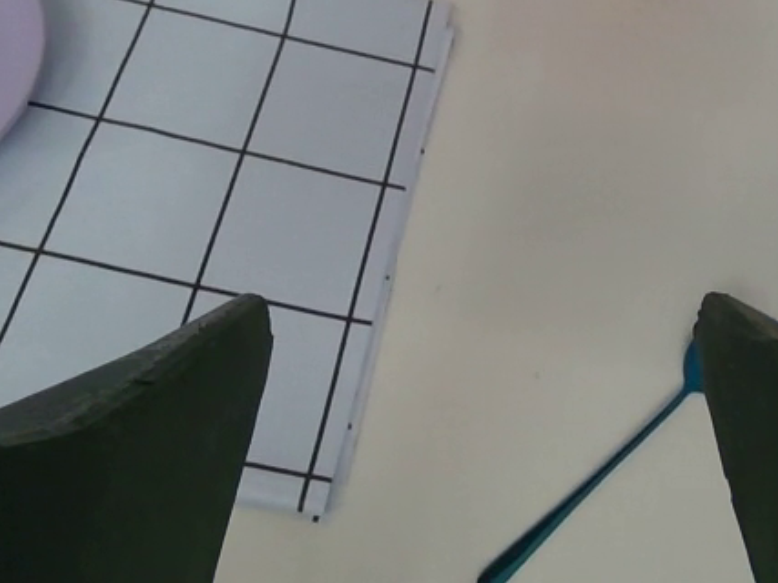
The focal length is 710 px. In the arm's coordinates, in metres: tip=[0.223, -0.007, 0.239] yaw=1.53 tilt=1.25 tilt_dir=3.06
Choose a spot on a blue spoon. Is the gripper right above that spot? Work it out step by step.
Blue spoon: pixel (518, 552)
Spot straight below the gripper: (427, 416)
Error right in the picture ≈ 0.047 m
Error up in the picture ≈ -0.066 m
Picture right, in the arm's axes = (cos(yaw), sin(yaw)) = (cos(1.53), sin(1.53)) = (0.041, 0.999)
Picture up, in the arm's axes = (-sin(yaw), cos(yaw)) = (-0.999, 0.041)
Move = error right × picture right + error up × picture up = 0.047 × (0.041, 0.999) + (-0.066) × (-0.999, 0.041) = (0.068, 0.044) m
Target = tip + move = (0.223, -0.007) + (0.068, 0.044) = (0.291, 0.037) m
Distance to move = √(0.068² + 0.044²) = 0.081 m
Lined up (within 0.02 m)? 0.081 ≥ 0.02, so no
